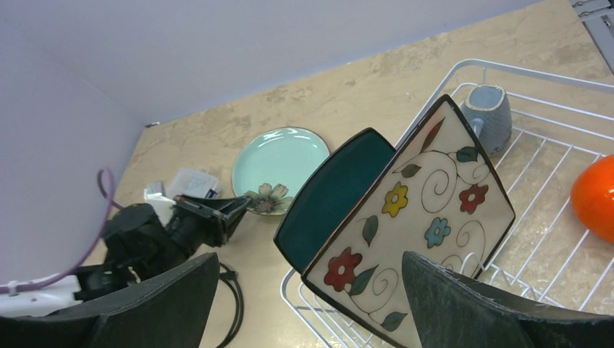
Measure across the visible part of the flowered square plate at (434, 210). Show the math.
Real span ≈ 21.1 cm
Edge pixels: (354, 319), (484, 152)
Apparent span = √((484 - 354)² + (319 - 152)²) = 212 px
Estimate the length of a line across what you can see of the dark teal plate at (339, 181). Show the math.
Real span ≈ 17.1 cm
Edge pixels: (282, 253), (378, 133)
Apparent span = √((378 - 282)² + (253 - 133)²) = 154 px
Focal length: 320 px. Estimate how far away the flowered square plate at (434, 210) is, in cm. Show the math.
Distance from the camera = focal length · real span / apparent span = 320 · 21.1 / 212 = 31.8 cm
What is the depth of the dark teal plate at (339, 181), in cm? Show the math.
Distance from the camera = focal length · real span / apparent span = 320 · 17.1 / 154 = 35.5 cm
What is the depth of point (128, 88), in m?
0.886
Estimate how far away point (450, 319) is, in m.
0.093
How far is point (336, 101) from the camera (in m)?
0.673
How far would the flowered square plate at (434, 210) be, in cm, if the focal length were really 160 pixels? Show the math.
Distance from the camera = focal length · real span / apparent span = 160 · 21.1 / 212 = 15.9 cm
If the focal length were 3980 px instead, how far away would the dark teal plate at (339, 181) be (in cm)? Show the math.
Distance from the camera = focal length · real span / apparent span = 3980 · 17.1 / 154 = 441.9 cm
